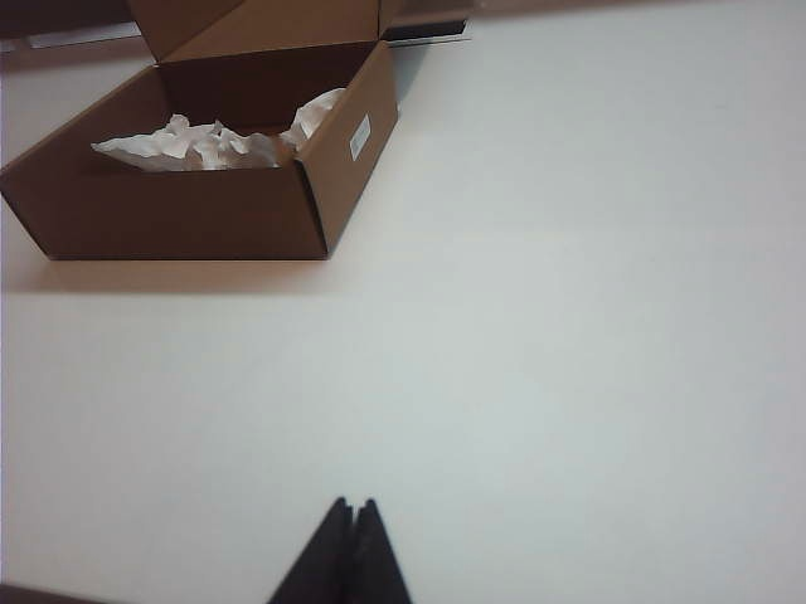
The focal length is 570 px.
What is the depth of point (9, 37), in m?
0.839
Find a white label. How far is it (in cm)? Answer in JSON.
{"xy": [359, 139], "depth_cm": 37.3}
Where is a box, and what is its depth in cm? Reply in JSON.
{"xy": [239, 62], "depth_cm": 45.6}
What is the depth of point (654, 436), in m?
0.215
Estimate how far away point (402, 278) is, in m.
0.307
